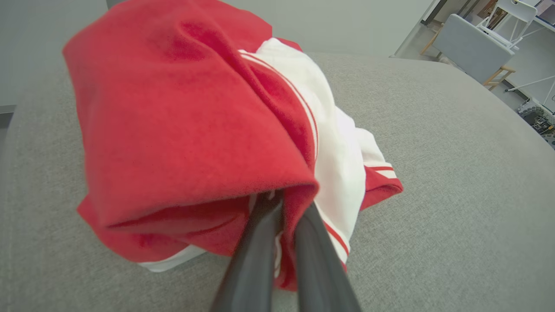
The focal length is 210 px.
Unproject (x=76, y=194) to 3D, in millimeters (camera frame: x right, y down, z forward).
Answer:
(-133, 15, 135)

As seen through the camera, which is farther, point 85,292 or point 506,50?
point 506,50

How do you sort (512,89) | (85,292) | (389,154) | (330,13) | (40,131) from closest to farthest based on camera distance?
(85,292)
(40,131)
(389,154)
(330,13)
(512,89)

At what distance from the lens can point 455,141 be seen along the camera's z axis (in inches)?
11.83

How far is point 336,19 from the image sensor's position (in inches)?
25.32

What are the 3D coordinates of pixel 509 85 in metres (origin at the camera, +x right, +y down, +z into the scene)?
(2.757, -1.026, 2.372)

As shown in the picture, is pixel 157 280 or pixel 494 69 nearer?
pixel 157 280

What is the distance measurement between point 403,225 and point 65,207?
9.79 inches

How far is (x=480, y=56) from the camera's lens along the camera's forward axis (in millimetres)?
1648

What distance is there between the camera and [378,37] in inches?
30.57

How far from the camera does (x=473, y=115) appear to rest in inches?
15.57

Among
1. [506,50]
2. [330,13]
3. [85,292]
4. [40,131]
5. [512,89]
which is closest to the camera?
[85,292]

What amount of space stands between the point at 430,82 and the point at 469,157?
24.8 cm

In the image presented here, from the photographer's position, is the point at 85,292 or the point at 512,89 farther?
the point at 512,89

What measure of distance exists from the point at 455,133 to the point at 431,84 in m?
0.185

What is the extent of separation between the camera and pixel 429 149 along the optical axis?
0.264 meters

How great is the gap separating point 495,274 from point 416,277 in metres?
0.097

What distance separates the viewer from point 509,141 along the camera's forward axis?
381 mm

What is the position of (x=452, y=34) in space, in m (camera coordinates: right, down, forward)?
(1.555, -1.220, 1.810)

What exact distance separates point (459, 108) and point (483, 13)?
188.73 inches

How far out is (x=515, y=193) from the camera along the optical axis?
0.271 meters

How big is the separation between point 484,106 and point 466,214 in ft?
1.360

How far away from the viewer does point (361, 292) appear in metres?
0.136
